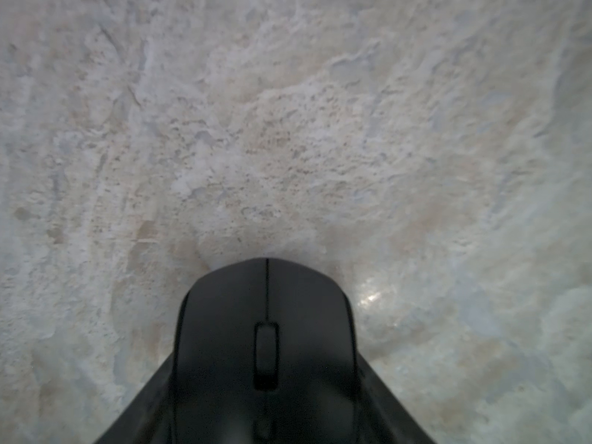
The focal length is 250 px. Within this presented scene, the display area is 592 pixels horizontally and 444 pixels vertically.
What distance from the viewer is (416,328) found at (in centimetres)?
10.3

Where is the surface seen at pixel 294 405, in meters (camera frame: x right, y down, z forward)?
(-0.001, 0.046, 0.067)

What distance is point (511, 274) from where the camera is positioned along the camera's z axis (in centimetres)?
10.0

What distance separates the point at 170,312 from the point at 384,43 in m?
0.12

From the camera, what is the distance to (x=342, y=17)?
7.7cm

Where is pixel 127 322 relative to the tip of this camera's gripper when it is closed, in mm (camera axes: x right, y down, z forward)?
(-60, -12, 1)

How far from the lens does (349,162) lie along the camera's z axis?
8.7 centimetres

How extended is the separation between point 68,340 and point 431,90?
0.16 meters

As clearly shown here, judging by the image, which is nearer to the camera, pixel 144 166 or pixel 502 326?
pixel 144 166

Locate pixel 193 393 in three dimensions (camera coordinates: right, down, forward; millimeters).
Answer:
(-29, 44, 66)

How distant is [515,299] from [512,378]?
1.32 inches

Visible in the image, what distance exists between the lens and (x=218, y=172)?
8.5 centimetres

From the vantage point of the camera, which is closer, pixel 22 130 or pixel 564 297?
pixel 22 130

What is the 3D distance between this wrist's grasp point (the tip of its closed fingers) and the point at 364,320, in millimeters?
39

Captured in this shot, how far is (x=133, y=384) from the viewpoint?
10.1cm

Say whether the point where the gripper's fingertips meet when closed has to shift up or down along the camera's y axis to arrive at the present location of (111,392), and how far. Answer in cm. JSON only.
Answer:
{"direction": "down", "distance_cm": 1.9}

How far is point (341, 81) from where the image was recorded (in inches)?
3.19

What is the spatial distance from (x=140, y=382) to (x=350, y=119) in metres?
0.13

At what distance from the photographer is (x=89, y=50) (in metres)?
0.07

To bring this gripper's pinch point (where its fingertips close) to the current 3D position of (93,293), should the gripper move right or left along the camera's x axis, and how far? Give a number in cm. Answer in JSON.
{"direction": "left", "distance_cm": 7.3}

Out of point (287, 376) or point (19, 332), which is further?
point (19, 332)

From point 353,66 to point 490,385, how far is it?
12.8 cm

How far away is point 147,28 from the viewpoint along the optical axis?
74 mm

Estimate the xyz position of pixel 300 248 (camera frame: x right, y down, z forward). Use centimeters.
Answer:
(0.1, 0.9, 9.2)

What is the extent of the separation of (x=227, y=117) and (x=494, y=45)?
84 millimetres
